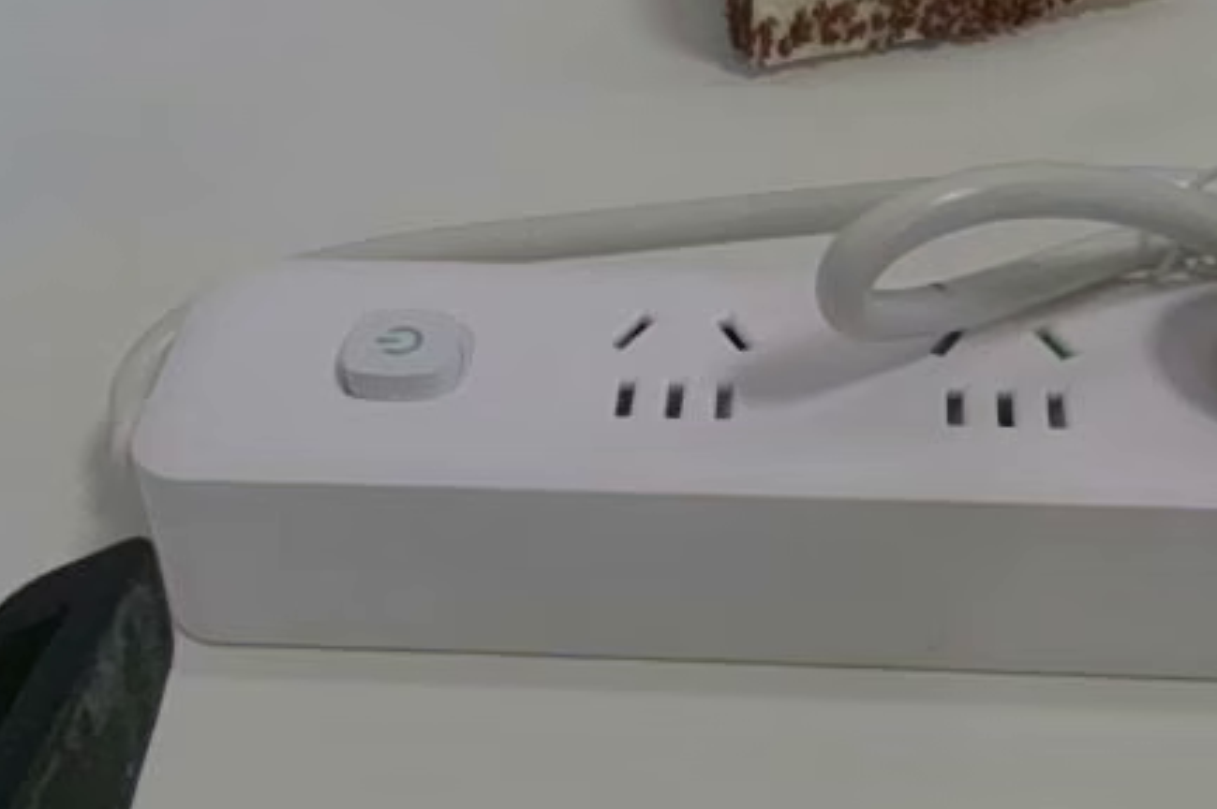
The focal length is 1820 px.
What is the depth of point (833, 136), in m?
0.336
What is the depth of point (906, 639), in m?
0.237
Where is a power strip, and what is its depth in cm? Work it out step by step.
Pixel: (661, 478)
Opposite edges: (1085, 674), (1097, 297)
Apparent size = sqrt((1097 - 1085)^2 + (674 - 297)^2) = 377 px
Physical size: about 5.0 cm
Depth = focal length * physical size / apparent size = 1820 * 5.0 / 377 = 24.1 cm
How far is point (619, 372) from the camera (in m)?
0.238
